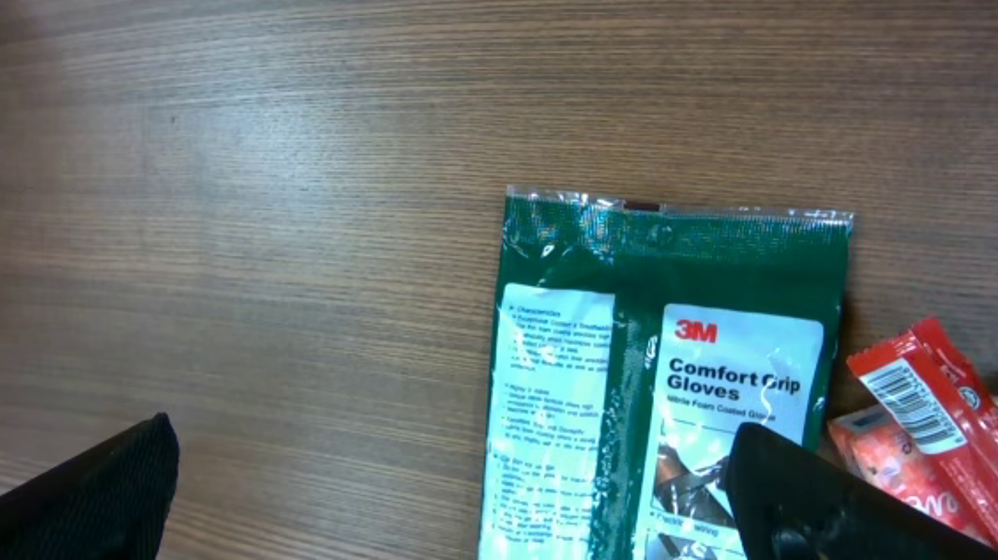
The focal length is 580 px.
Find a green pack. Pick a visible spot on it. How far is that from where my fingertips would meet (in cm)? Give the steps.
Where the fingertips would meet: pixel (450, 451), depth ~ 9.5 cm
Green pack: pixel (672, 304), depth ~ 23.7 cm
Forward = object depth - fingertip depth = 23.7 - 9.5 = 14.2 cm
Right of the fingertips ~ 9.2 cm
Down from the fingertips ~ -0.8 cm
Distance = sqrt(forward**2 + right**2 + down**2) = sqrt(14.2**2 + 9.2**2 + (-0.8)**2) = 16.9 cm
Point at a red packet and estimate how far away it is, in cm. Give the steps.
Location: (899, 371)
Opposite edges: (933, 460), (979, 422)
Size in the image = sqrt((979 - 933)**2 + (460 - 422)**2) = 60 px
Real size ~ 2.0 cm
Depth = focal length * real size / size in the image = 580 * 2.0 / 60 = 19.3 cm
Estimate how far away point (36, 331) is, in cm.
35.0
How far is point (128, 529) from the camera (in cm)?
8.2
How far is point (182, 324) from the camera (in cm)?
32.0
